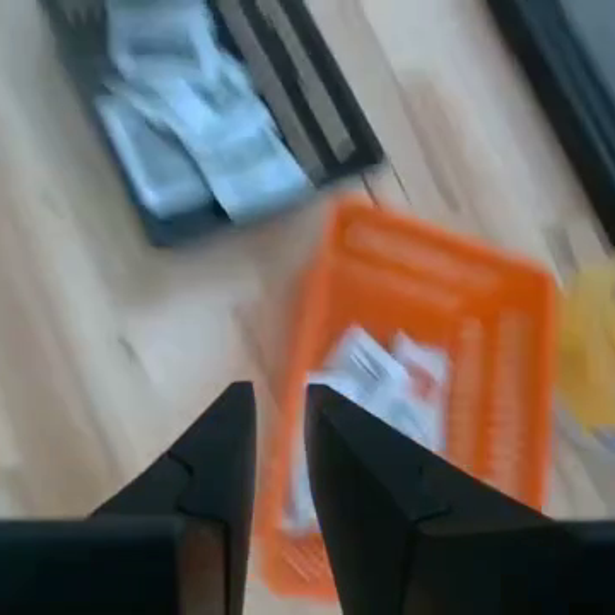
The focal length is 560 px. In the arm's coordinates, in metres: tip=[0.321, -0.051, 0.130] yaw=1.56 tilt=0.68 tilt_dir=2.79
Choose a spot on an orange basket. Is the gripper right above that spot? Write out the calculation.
Orange basket: pixel (433, 366)
Spot straight below the gripper: (165, 437)
Offset right in the image ≈ 0.131 m
Offset up in the image ≈ 0.036 m
Image right, in the arm's axes = (cos(yaw), sin(yaw)) = (cos(1.56), sin(1.56)) = (0.011, 1.000)
Image up, in the arm's axes = (-sin(yaw), cos(yaw)) = (-1.000, 0.011)
Move = offset right × image right + offset up × image up = 0.131 × (0.011, 1.000) + 0.036 × (-1.000, 0.011) = (-0.035, 0.131) m
Target = tip + move = (0.321, -0.051) + (-0.035, 0.131) = (0.286, 0.080) m
Length of the move = √((-0.035)² + 0.131²) = 0.136 m
Lined up (within 0.02 m)? 0.136 ≥ 0.02, so no
